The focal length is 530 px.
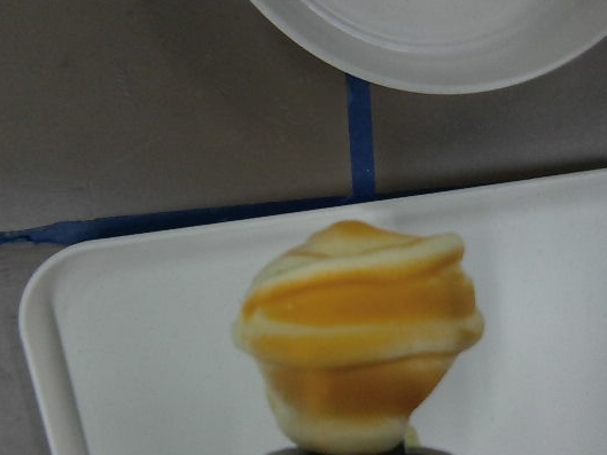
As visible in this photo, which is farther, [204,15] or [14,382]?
[14,382]

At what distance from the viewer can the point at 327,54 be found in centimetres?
19.6

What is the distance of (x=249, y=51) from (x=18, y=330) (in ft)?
0.50

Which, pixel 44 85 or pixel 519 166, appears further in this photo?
pixel 519 166

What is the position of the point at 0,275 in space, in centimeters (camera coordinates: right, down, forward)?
(-12.5, 2.0, 22.0)

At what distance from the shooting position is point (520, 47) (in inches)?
8.29

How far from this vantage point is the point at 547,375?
0.832 feet

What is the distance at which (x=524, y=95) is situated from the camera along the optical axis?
0.23m

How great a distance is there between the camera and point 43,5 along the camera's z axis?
203 mm

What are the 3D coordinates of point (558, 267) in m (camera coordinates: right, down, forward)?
(0.118, 0.019, 0.243)

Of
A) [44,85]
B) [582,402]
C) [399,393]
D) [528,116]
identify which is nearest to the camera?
[399,393]

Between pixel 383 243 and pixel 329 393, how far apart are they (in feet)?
0.12

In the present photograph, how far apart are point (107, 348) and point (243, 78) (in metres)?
0.13

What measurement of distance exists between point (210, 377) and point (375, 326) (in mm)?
139

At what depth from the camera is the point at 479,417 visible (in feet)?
0.83

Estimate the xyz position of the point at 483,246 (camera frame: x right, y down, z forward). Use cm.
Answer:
(8.1, 0.9, 23.7)

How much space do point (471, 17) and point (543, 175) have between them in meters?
0.08

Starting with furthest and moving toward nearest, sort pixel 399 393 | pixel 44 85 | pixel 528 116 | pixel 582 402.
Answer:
pixel 582 402 → pixel 528 116 → pixel 44 85 → pixel 399 393

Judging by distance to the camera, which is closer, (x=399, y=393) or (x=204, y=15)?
(x=399, y=393)

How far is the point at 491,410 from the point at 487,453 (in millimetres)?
23

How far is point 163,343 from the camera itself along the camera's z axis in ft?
0.76

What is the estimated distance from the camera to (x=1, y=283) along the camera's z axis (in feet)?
0.72

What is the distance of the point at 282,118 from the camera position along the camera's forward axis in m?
0.22
